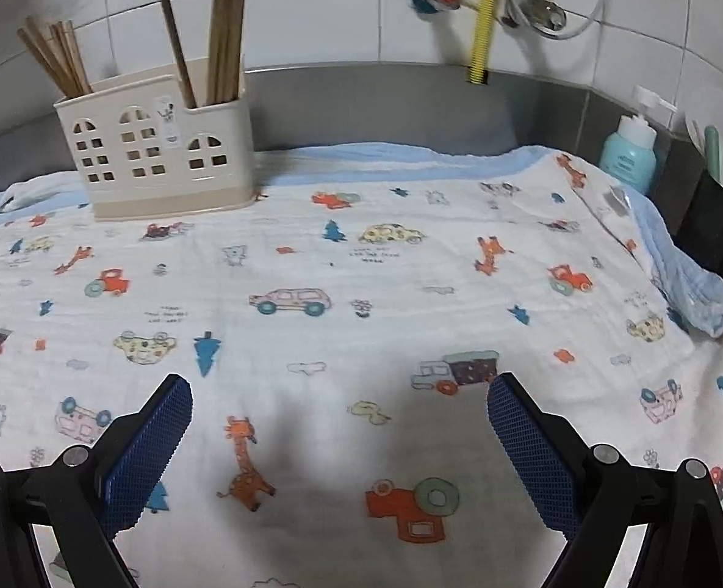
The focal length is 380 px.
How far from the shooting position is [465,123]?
43.2 centimetres

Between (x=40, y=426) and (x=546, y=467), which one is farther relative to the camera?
(x=40, y=426)

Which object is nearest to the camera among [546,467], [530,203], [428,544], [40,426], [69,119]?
[546,467]

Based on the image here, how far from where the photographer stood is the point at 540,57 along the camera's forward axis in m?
0.391

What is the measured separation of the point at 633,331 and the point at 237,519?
0.971 feet

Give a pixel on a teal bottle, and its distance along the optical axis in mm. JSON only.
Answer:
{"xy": [628, 151], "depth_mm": 310}

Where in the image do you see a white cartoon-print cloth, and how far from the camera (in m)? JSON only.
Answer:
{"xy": [338, 298], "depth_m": 0.261}

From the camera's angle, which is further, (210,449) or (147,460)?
(210,449)

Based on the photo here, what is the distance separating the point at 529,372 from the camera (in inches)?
8.49

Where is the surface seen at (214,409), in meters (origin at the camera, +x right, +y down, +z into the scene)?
(-0.082, 0.066, 0.194)

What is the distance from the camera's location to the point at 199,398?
19.8 cm

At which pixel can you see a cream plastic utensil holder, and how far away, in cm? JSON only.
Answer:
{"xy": [154, 151], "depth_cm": 28.8}

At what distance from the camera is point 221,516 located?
0.151 meters

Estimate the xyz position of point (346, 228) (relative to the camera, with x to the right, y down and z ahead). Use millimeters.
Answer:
(-13, -56, 321)

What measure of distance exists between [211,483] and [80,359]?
13.8 cm

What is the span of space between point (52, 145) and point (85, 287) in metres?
0.279

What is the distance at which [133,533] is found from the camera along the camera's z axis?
134 mm

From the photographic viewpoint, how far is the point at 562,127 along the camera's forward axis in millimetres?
443

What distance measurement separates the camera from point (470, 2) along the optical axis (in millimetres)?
336

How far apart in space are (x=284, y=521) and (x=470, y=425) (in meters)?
0.108
